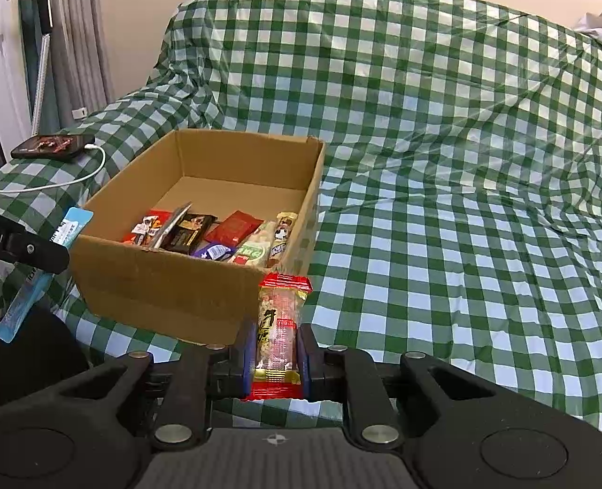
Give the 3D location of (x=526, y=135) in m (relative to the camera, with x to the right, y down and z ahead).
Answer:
(0.539, -0.257, 0.683)

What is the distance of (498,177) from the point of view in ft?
2.321

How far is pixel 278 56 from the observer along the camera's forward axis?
744mm

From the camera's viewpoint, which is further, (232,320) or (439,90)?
(439,90)

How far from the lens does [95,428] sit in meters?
0.050

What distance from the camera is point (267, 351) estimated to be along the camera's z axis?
0.415 feet

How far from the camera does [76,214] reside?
20.8 centimetres

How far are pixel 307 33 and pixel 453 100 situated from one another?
0.367 m

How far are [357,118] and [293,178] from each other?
0.261 metres

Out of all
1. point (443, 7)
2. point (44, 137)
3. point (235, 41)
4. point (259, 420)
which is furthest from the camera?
point (235, 41)

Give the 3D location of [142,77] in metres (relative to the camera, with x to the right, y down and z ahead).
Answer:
(-0.530, -0.576, 1.018)

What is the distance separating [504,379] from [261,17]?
2.805 feet

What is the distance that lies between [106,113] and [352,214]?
524mm

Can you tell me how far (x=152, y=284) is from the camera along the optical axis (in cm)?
34.9

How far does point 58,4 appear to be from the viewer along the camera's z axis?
60.1 cm

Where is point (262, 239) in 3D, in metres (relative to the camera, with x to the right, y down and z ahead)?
(-0.050, -0.007, 0.464)

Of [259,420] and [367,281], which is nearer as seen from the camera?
[259,420]

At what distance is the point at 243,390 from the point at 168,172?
0.581m

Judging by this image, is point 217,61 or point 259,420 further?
point 217,61

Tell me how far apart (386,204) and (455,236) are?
0.143 metres

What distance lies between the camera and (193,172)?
2.121 ft

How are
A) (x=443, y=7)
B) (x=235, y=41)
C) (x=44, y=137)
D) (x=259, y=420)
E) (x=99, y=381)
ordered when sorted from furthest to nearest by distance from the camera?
(x=235, y=41), (x=443, y=7), (x=44, y=137), (x=259, y=420), (x=99, y=381)

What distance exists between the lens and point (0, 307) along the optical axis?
36.3 centimetres
